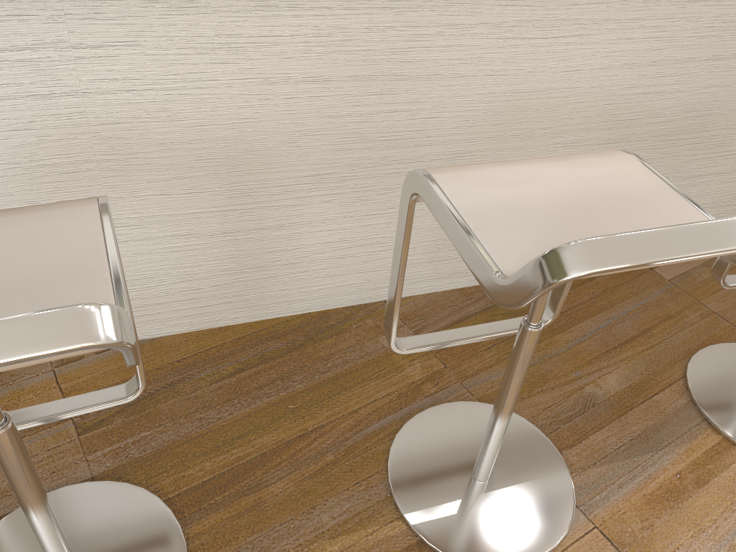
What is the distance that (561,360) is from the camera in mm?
1739

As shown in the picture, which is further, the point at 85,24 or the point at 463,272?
the point at 463,272

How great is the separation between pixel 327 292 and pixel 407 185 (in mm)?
762

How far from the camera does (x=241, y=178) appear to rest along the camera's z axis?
1464 millimetres

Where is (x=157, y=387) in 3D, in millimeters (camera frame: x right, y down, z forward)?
(-515, 272, 1560)

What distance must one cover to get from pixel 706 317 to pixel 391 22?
1315 mm

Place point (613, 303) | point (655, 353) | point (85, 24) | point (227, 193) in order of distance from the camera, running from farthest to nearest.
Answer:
point (613, 303), point (655, 353), point (227, 193), point (85, 24)

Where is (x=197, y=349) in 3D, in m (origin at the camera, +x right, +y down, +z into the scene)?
(-0.45, 0.19, 1.66)

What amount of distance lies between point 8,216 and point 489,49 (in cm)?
106

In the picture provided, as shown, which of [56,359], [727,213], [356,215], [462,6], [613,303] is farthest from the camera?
[727,213]

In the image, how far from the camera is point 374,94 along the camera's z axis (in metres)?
1.43

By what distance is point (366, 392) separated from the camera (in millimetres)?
1601

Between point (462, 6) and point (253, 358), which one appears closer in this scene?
point (462, 6)

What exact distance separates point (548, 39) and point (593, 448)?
97cm

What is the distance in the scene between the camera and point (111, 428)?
146 cm

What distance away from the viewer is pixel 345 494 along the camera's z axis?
1.38 m

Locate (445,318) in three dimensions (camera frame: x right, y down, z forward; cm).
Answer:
(22, 12, 183)

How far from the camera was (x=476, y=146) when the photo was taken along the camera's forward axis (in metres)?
1.62

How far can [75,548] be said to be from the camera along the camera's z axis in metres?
1.23

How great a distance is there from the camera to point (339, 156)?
4.95 feet

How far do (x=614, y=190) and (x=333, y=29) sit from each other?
0.67 metres

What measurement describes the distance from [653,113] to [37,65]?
1496 mm
